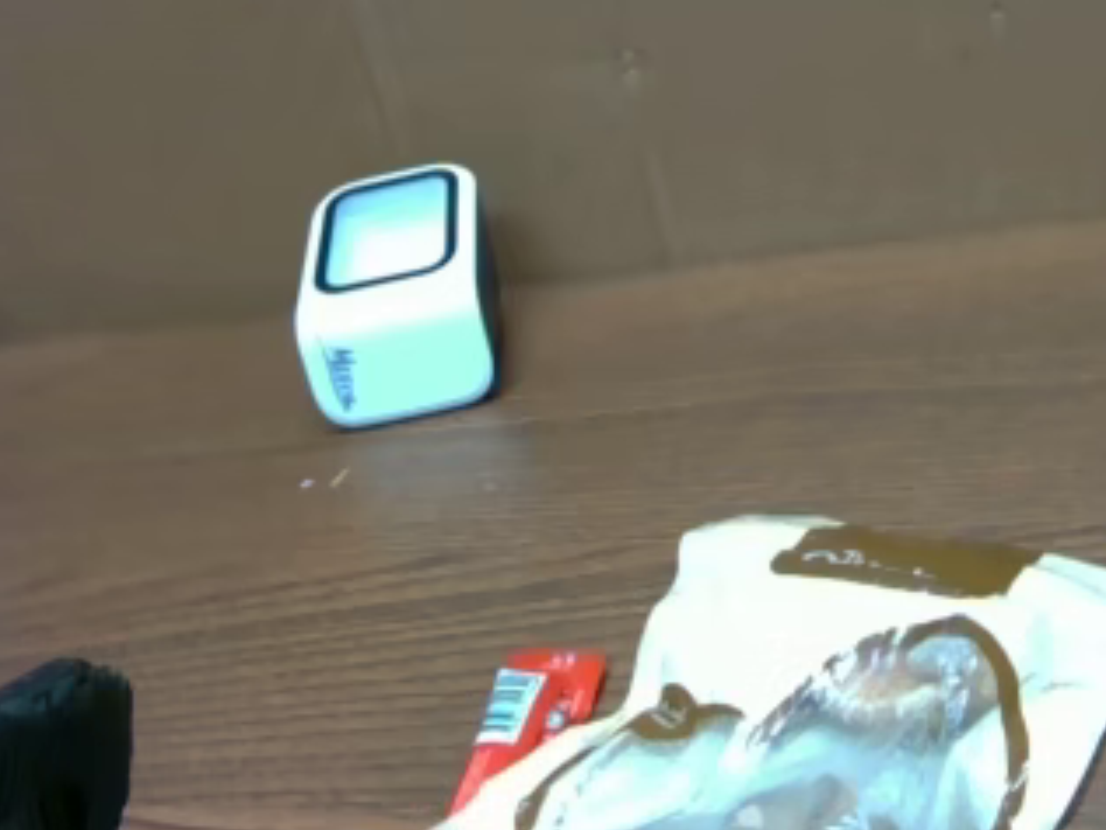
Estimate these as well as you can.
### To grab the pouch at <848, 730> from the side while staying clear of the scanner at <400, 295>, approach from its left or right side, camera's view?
Right.

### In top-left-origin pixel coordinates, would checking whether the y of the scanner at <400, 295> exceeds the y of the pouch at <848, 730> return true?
No.

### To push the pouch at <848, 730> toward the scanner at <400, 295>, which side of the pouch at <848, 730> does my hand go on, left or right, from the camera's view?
Right.

